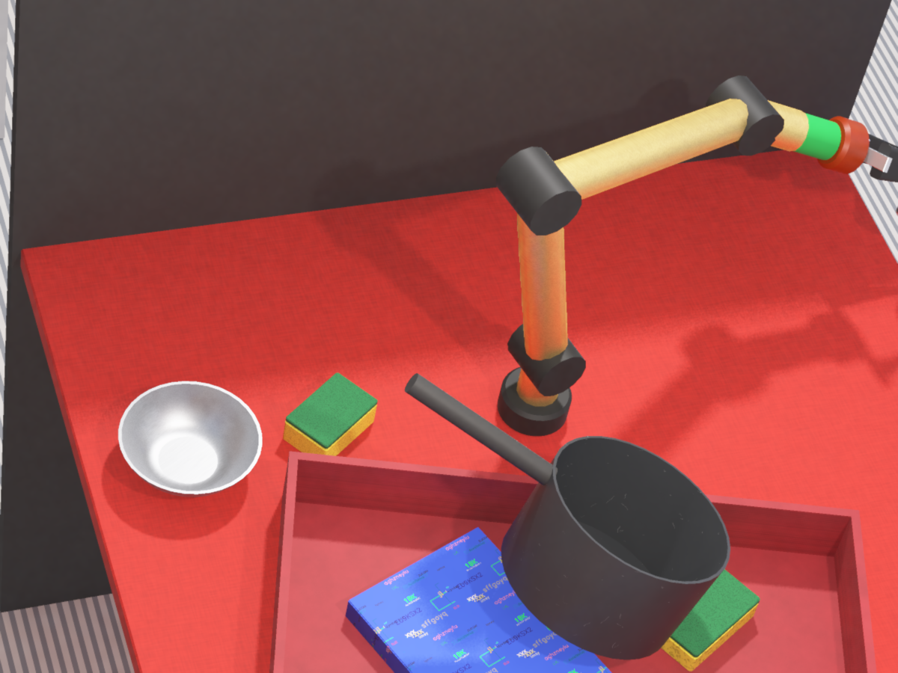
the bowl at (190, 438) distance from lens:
2.79 meters
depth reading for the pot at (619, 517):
2.73 meters
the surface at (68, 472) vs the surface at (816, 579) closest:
The surface at (816, 579)
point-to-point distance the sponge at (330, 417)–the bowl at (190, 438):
0.15 meters
